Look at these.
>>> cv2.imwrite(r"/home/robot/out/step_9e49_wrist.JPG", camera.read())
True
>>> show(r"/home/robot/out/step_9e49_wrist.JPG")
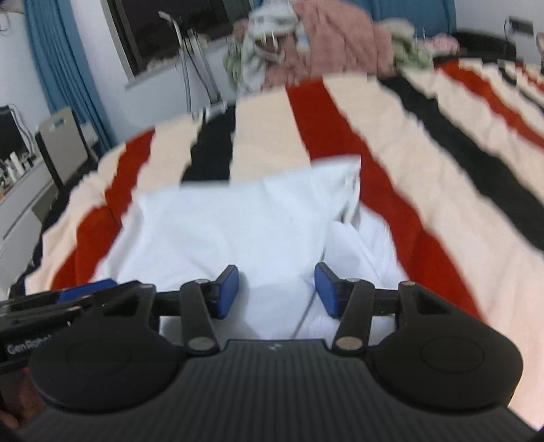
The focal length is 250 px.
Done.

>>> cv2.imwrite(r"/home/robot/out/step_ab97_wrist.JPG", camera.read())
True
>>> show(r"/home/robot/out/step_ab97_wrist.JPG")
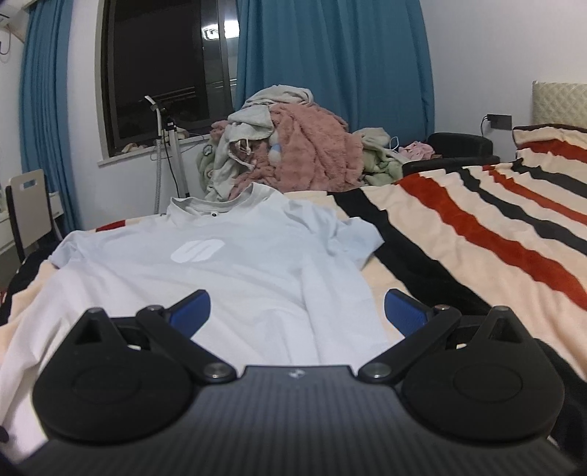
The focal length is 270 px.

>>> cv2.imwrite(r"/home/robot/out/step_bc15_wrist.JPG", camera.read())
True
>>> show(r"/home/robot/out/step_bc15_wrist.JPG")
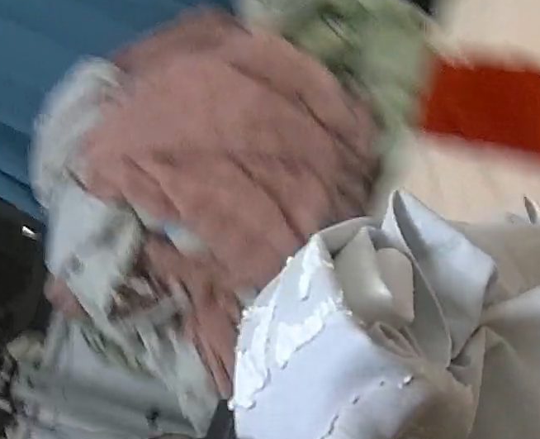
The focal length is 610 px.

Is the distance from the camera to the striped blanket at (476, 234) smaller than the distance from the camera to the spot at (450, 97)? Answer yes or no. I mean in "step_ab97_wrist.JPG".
Yes
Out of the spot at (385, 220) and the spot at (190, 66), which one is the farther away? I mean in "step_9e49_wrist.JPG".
spot at (190, 66)
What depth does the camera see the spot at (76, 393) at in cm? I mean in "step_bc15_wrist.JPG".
148
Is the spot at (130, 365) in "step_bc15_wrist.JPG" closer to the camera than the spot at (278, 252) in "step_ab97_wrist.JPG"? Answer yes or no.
No
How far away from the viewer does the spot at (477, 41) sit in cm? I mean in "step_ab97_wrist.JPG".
114
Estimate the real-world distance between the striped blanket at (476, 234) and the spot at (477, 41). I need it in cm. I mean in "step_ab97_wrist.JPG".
160
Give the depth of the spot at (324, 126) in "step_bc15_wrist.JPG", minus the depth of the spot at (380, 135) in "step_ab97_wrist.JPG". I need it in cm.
-46
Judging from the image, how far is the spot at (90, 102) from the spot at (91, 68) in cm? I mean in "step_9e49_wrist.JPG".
28
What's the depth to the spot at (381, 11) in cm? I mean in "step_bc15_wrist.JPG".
114
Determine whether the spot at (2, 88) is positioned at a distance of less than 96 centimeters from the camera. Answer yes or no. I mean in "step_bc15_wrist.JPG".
No
